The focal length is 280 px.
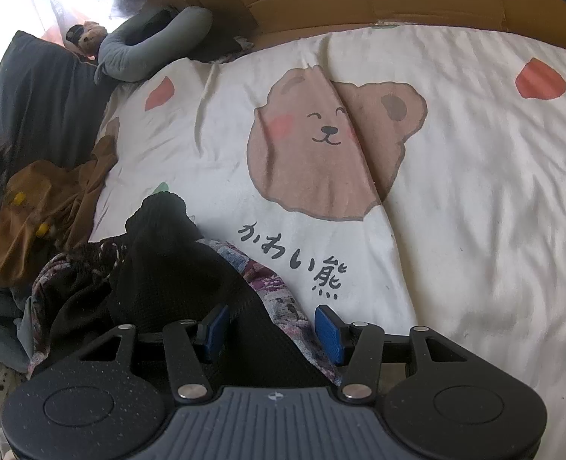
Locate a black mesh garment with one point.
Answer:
(175, 267)

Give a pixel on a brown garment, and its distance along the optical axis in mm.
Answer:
[47,215], 362 mm

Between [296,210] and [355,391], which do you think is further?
[296,210]

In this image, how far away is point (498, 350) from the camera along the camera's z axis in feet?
0.338

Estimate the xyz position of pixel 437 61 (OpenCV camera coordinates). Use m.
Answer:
(0.159, -0.176, 0.217)

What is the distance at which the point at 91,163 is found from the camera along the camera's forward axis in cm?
49.5

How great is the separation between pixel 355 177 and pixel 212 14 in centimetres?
61.1

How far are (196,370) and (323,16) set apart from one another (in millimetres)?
551

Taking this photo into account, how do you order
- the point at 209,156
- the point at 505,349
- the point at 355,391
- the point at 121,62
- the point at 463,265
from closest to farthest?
the point at 355,391, the point at 505,349, the point at 463,265, the point at 209,156, the point at 121,62

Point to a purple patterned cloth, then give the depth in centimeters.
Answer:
(276,290), 16.8 centimeters

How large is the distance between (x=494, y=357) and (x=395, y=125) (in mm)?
184

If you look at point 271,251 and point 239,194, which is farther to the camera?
point 239,194

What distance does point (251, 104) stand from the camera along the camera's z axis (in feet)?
1.067

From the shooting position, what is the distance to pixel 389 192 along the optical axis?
182mm

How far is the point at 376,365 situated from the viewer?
0.213ft

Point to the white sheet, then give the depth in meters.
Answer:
(468, 215), 0.146 meters

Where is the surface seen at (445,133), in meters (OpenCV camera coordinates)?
(0.125, -0.076, 0.180)

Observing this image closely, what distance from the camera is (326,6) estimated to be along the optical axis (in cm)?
36.9

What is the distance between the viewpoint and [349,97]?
24.9 cm

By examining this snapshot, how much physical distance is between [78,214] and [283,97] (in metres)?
0.397

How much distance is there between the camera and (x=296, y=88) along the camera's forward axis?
0.295 meters
